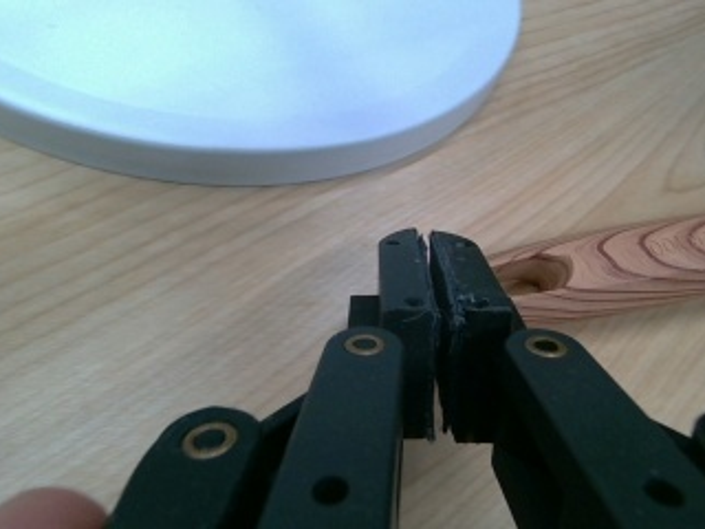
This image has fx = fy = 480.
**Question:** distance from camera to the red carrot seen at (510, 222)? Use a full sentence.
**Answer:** I can't answer that: there isn't a red carrot in the photo.

**Question:** Guess how far the ladle handle seen at (670, 258) is from the lens. Use a full sentence.
**Answer:** By my estimate, the ladle handle seen at (670, 258) is 4.4 inches from the camera.

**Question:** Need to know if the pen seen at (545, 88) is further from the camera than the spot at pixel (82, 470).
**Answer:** I can't see the pen here.

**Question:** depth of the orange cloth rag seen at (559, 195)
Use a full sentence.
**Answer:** No orange cloth rag in view, so I can't say.

